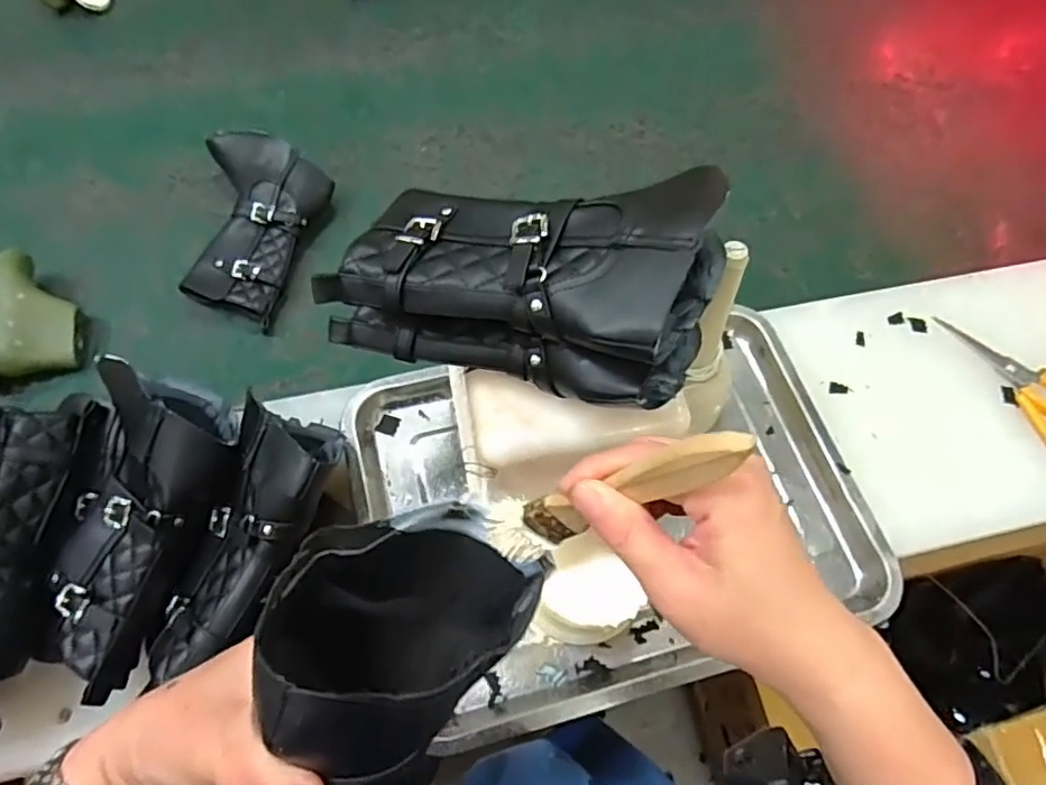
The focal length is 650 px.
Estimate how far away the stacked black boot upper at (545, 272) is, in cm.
36.1
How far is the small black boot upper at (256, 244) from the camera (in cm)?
67.9
